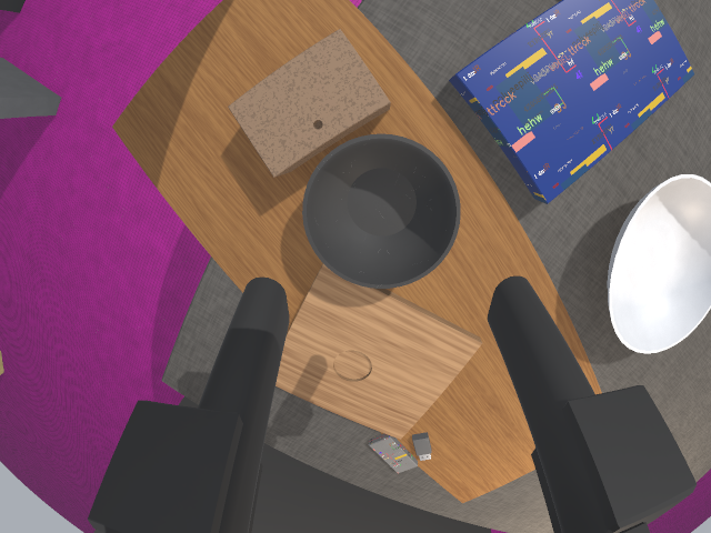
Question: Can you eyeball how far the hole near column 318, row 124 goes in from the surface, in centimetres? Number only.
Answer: 0.8

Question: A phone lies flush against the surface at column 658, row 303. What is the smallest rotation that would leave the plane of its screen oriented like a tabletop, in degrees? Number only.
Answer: 36

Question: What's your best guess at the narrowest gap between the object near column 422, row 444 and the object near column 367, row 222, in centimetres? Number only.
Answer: 19.1

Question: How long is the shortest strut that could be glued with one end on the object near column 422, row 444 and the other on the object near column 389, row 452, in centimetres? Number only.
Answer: 0.5

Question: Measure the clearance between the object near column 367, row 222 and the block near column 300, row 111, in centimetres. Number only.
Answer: 0.7

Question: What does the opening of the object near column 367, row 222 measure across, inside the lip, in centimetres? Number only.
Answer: 9.0

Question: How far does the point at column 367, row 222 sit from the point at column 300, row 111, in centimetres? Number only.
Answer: 9.4

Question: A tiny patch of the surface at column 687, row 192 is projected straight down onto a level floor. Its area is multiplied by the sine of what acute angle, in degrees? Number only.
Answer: 39

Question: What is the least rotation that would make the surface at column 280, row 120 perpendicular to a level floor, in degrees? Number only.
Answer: 90

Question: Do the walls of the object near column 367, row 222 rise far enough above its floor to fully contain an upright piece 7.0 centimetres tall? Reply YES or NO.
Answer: NO

